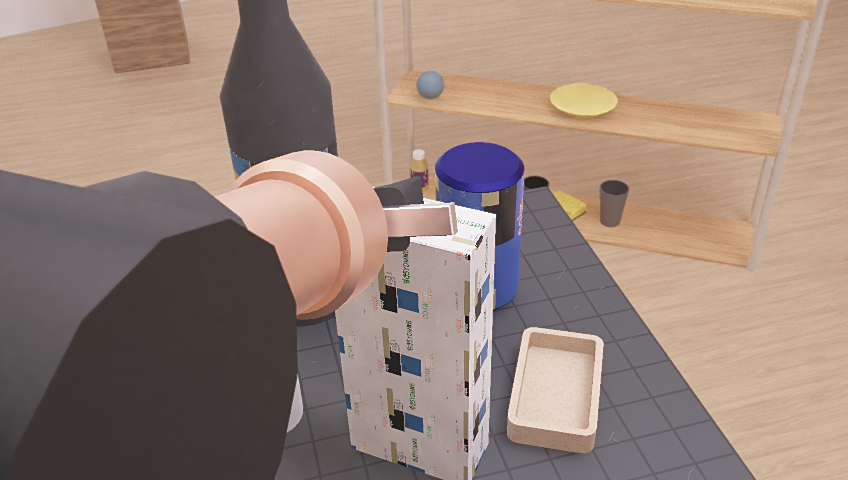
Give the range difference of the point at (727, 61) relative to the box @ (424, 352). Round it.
around 230 cm

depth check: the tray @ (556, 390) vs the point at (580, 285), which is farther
the point at (580, 285)

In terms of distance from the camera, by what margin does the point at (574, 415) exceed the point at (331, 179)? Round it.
around 27 cm

